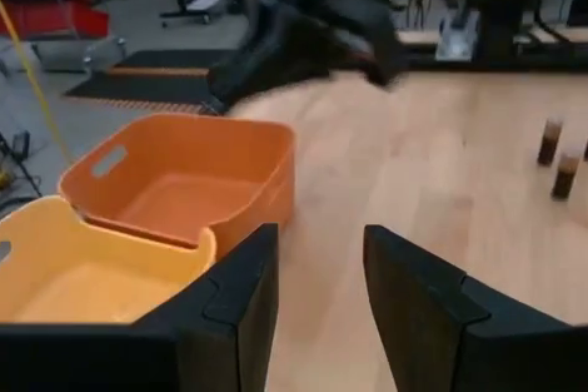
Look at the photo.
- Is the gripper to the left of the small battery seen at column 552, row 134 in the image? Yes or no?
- yes
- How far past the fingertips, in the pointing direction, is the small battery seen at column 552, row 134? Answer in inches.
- 11.0 in
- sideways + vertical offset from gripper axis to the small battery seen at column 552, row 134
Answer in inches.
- right: 9.4 in, down: 1.7 in
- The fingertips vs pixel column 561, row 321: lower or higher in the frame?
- higher
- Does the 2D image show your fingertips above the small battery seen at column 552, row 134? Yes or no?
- no
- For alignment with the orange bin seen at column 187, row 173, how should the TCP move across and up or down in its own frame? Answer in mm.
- left: 134 mm, down: 108 mm
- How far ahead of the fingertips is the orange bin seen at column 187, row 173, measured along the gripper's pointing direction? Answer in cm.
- 34.7 cm
